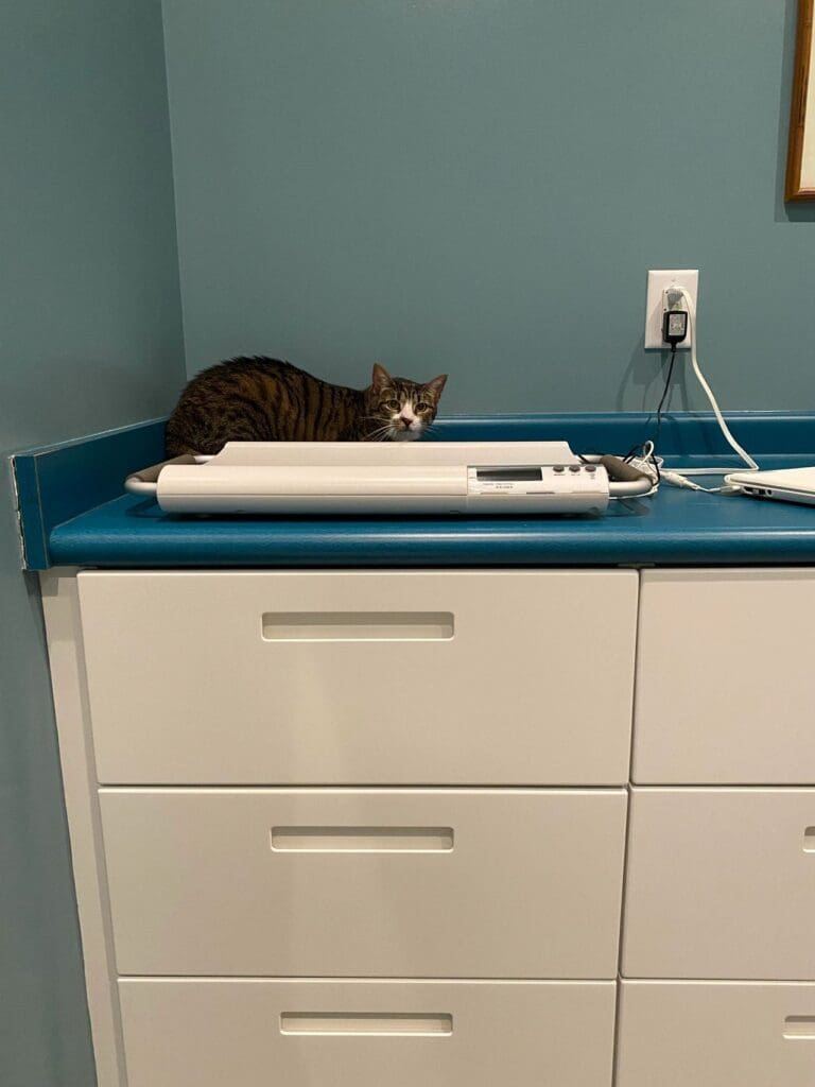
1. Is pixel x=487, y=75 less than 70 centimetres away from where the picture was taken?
no
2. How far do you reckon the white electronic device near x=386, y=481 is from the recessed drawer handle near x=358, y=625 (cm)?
It's about 14 centimetres.
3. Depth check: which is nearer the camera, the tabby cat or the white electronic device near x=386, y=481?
The closer one is the white electronic device.
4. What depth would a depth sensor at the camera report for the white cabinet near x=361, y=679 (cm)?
Roughly 94 centimetres from the viewpoint.
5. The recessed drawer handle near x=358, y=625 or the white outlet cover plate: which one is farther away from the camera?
The white outlet cover plate is deeper.
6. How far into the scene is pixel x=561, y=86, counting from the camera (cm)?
Maybe 129 centimetres.
